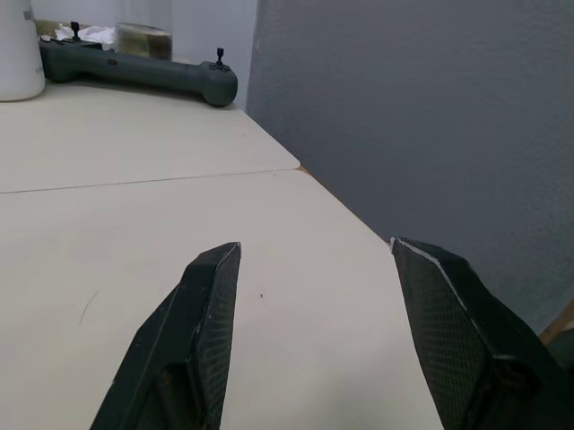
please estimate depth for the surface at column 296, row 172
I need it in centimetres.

32.1

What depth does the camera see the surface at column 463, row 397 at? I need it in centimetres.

6.5

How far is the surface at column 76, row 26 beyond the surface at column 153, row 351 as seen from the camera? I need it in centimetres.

37.3

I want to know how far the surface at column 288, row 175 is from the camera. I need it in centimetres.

31.5

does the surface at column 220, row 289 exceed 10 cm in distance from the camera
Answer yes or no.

No.

